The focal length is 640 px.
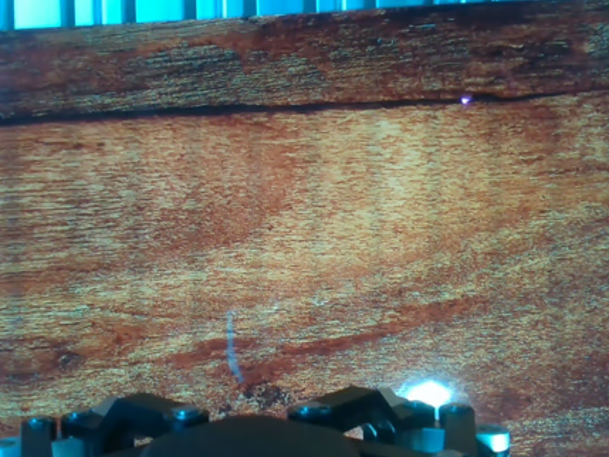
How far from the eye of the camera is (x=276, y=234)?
0.419 meters

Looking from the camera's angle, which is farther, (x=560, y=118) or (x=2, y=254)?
(x=560, y=118)

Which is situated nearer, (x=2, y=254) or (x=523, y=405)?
(x=2, y=254)

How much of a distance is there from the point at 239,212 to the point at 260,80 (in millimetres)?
87

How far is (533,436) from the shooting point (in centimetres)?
43.7

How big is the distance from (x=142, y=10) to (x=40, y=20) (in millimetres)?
66

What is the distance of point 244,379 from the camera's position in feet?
1.376

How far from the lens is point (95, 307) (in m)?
0.410

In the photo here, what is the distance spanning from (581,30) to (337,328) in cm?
25.3

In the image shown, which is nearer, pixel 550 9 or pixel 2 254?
pixel 2 254

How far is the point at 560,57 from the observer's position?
433 millimetres

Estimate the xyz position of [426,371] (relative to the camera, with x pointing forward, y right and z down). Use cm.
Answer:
(43.0, 8.0, 9.3)

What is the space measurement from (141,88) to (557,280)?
300 mm

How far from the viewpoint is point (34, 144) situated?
0.404 m

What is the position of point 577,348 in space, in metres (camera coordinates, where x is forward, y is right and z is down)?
(0.437, 0.178, 0.078)

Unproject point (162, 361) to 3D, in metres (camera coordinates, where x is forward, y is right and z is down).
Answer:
(0.414, -0.093, 0.087)

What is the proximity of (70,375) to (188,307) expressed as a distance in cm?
8.8

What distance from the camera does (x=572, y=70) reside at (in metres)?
0.434

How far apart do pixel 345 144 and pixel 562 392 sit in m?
0.216

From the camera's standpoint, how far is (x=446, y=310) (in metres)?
0.430

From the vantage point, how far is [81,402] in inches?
16.14
